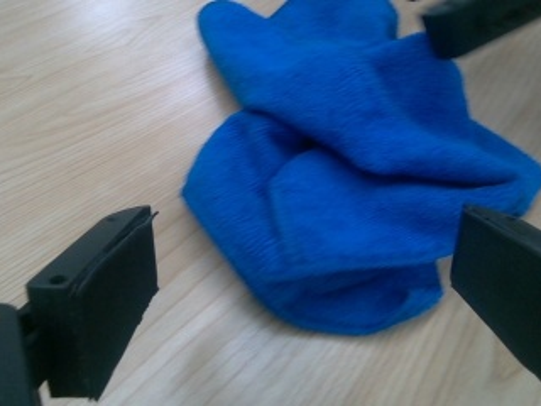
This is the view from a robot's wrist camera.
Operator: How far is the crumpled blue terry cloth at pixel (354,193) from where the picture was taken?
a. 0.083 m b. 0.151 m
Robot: b. 0.151 m
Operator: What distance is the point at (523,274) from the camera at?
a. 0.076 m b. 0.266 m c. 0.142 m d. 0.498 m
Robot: a. 0.076 m
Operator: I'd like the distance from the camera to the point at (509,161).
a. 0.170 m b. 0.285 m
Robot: a. 0.170 m
